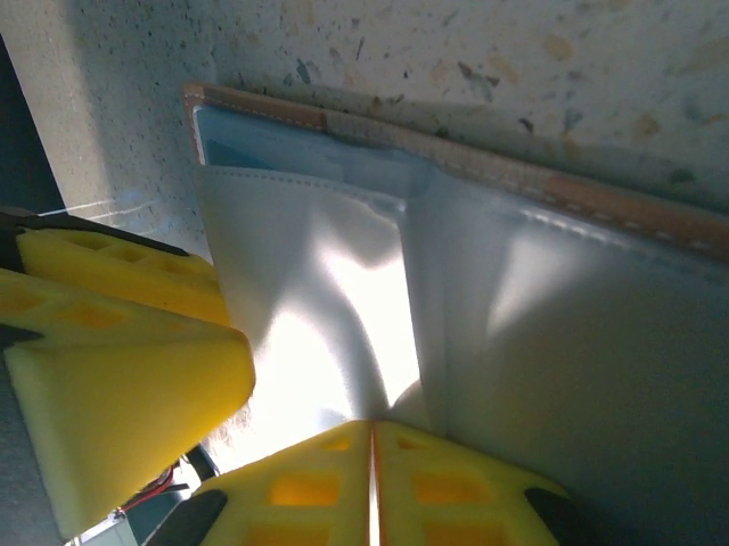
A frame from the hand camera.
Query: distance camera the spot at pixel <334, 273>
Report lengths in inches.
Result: 3.3
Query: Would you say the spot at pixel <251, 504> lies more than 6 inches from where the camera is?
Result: no
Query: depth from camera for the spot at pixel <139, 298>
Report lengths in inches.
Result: 4.2
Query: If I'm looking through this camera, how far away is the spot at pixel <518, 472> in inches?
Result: 2.6
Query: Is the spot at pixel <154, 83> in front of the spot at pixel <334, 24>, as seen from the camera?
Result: no
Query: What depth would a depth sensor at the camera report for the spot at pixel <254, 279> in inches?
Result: 4.1
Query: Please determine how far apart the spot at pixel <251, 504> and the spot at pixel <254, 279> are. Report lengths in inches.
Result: 2.2
